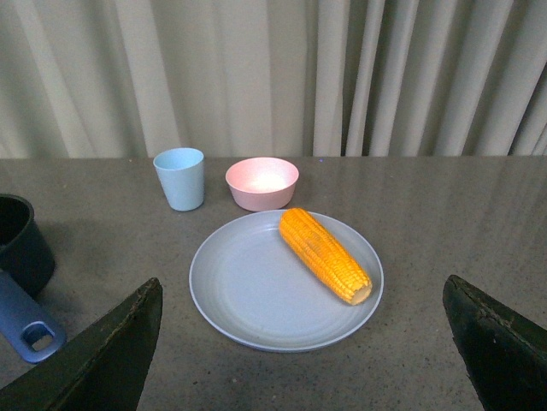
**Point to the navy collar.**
This photo doesn't show any navy collar.

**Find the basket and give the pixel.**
The camera can't see the basket from here.

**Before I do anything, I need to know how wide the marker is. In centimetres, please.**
I don't see a marker.

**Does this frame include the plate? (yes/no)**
yes

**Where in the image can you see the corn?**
[324, 253]

